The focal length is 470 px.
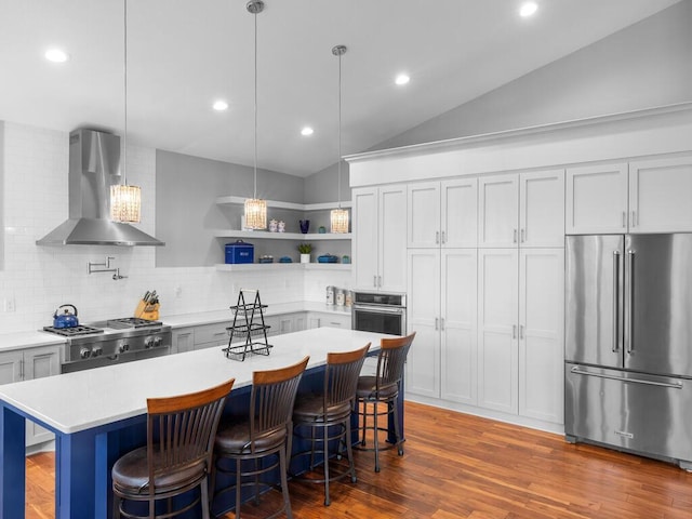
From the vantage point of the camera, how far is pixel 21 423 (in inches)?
101

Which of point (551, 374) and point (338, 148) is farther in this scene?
point (338, 148)

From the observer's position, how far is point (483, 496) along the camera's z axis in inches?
127

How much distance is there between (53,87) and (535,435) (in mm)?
5215

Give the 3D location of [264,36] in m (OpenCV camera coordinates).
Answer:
(-0.66, -1.79, 3.76)

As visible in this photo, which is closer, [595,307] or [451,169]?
[595,307]

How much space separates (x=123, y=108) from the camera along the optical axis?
4.45 meters

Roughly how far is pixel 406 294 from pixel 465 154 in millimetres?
1656

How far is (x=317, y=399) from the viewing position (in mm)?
3277

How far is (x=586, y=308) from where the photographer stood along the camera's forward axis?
13.5ft

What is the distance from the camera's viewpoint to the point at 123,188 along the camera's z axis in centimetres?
280

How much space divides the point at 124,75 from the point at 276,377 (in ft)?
8.56

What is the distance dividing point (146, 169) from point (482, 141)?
3695 millimetres

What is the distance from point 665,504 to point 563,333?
1521 millimetres

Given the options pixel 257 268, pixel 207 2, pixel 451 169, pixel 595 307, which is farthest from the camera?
pixel 257 268

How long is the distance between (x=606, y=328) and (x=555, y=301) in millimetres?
490

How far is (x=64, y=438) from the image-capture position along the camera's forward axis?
2068 millimetres

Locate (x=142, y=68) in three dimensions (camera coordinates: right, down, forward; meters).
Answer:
(-1.68, -1.58, 3.87)

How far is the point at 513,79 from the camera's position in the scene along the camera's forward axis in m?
5.21

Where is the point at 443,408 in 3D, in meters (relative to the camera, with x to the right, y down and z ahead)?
(1.06, 1.62, 5.09)

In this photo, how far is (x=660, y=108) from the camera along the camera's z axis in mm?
3768

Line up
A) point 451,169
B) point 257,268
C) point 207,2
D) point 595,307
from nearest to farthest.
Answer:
point 207,2
point 595,307
point 451,169
point 257,268
